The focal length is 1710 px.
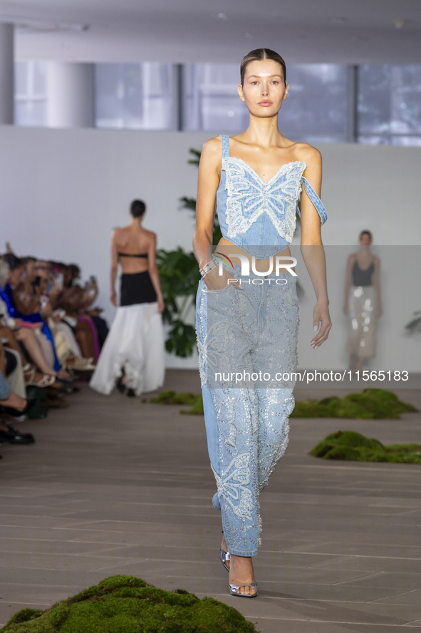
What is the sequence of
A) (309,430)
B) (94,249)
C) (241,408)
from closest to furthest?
(241,408) < (309,430) < (94,249)

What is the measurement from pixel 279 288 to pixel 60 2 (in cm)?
1279

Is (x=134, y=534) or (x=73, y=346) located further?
(x=73, y=346)

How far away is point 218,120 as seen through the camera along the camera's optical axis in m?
29.4

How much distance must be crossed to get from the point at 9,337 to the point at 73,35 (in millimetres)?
10638

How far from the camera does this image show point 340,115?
1149 inches

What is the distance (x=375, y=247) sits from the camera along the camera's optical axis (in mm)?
18828

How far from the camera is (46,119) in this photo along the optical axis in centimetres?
3025

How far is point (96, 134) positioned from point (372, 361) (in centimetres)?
1225

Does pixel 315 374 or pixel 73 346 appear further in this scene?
pixel 73 346

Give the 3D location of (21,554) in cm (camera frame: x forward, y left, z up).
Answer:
(518, 57, -72)

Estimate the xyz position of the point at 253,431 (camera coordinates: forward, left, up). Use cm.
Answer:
(459, -12, -31)

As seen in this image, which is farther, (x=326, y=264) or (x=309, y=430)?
(x=309, y=430)

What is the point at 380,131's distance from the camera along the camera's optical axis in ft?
95.7

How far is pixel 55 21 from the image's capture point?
1870 cm

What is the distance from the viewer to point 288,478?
305 inches

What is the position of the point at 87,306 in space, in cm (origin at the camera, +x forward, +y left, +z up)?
(1637, 118, 9)

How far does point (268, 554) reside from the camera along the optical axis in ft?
17.5

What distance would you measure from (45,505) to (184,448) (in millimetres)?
2763

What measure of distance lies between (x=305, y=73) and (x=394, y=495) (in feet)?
73.7

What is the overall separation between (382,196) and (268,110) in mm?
14829

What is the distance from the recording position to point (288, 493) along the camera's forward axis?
7.11 meters

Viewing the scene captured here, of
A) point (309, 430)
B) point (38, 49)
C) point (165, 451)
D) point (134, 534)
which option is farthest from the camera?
point (38, 49)
